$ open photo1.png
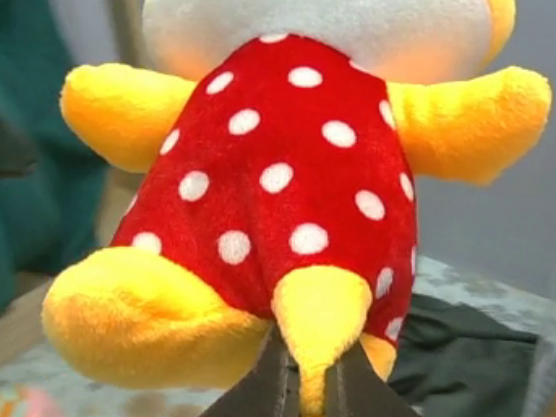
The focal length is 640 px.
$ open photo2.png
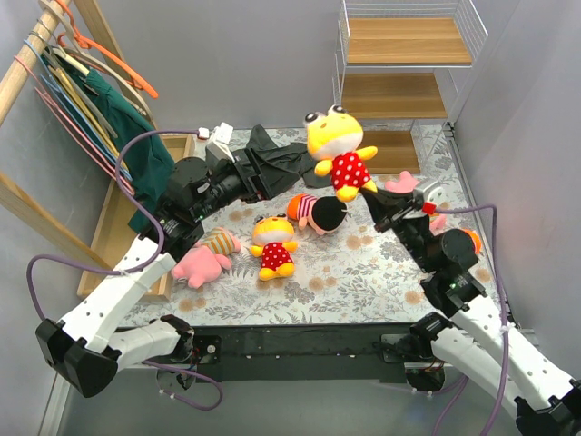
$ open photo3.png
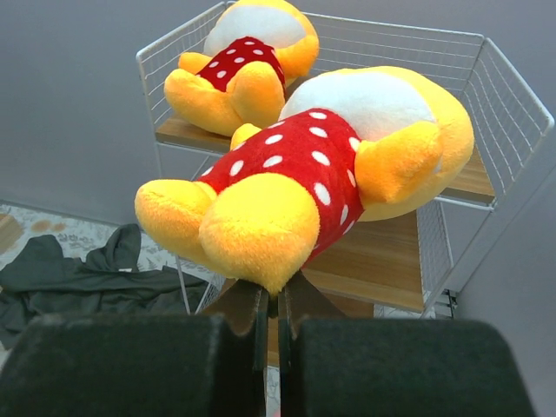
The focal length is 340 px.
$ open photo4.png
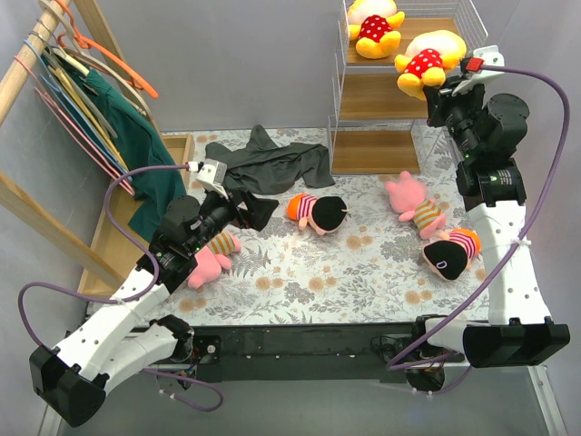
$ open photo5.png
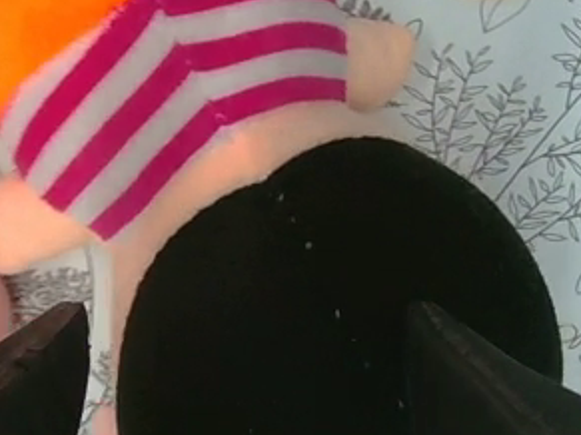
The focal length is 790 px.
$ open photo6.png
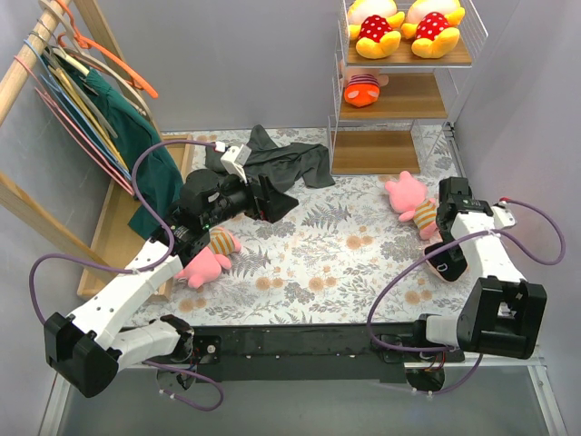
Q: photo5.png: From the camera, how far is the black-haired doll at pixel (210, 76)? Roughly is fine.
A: Roughly 16 centimetres from the viewpoint.
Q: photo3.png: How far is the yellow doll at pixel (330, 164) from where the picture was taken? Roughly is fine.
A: It's about 13 centimetres away.
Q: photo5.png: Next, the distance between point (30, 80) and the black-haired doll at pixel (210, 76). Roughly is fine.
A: 4 centimetres
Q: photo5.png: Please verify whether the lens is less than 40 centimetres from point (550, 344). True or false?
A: True.
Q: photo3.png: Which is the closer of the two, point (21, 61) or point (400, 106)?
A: Point (400, 106) is in front.
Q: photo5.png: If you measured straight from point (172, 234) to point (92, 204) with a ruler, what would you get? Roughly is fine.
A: 2 centimetres
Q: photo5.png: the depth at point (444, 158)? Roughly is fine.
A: Depth: 23 centimetres.
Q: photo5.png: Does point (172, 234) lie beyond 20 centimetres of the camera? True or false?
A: False.
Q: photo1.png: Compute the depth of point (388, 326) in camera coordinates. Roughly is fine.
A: Its depth is about 14 centimetres.
